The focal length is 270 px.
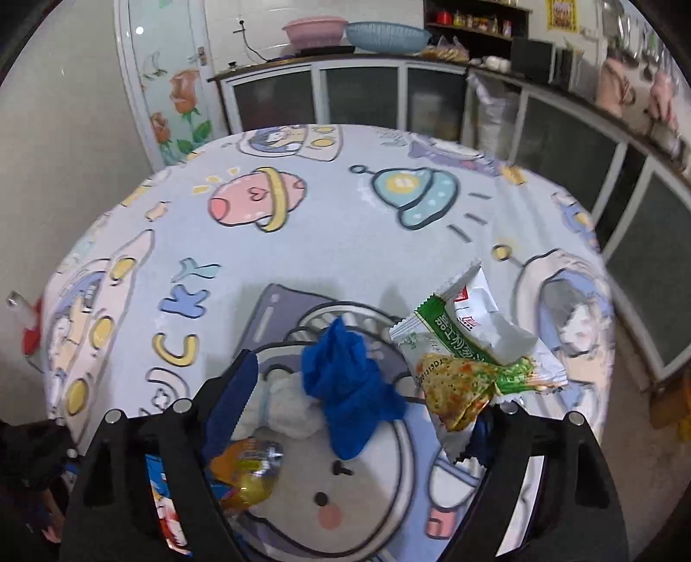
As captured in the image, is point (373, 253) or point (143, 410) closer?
point (143, 410)

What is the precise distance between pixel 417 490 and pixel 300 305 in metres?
0.17

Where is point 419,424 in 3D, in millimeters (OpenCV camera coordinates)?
(51, 98, 159)

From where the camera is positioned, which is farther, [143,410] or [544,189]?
[544,189]

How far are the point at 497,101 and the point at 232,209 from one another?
1.47 meters

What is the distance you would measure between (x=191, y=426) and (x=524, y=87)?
1511 millimetres

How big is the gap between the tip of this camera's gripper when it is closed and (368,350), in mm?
74

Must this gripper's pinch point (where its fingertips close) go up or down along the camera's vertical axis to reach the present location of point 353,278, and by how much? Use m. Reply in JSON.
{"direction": "up", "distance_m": 0.039}

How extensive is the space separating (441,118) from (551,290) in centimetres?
157.8

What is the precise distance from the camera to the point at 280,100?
43.23 inches

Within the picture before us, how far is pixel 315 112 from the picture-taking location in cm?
117.4

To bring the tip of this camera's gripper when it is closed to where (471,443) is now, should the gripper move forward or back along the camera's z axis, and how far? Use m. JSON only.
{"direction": "back", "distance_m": 0.063}

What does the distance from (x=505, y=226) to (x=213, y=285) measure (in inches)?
13.74

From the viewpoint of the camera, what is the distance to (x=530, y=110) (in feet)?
2.75

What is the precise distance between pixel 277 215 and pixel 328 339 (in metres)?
0.21

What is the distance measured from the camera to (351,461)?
0.478ft

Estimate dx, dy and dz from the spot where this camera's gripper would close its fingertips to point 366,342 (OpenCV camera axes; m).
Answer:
(0.015, 0.011, 0.075)

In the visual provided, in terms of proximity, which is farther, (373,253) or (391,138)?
(391,138)

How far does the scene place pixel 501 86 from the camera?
38.84 inches

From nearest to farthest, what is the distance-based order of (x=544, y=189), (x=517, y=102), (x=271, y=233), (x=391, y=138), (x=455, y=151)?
(x=271, y=233) → (x=544, y=189) → (x=455, y=151) → (x=391, y=138) → (x=517, y=102)

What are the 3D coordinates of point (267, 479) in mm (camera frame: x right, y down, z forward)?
(-49, 124, 127)

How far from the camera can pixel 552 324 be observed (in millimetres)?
195

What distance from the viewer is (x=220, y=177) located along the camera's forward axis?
408 millimetres

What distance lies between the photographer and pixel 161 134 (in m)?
1.42

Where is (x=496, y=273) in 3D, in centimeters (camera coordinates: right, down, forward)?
(15.4, -0.8, 24.1)

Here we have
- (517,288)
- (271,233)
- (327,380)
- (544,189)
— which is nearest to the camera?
(327,380)

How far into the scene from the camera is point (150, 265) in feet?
0.90
